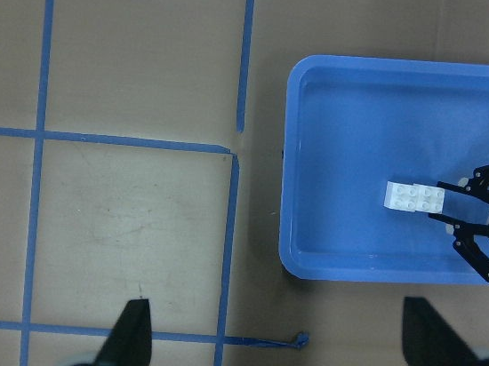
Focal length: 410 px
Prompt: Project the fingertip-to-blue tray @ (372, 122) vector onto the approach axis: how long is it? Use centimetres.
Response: approximately 36.4 centimetres

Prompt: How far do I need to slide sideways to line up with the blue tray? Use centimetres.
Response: 14.5 centimetres to the right

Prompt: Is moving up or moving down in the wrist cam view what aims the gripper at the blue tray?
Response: up

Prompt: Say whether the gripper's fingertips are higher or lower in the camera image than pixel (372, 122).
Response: lower

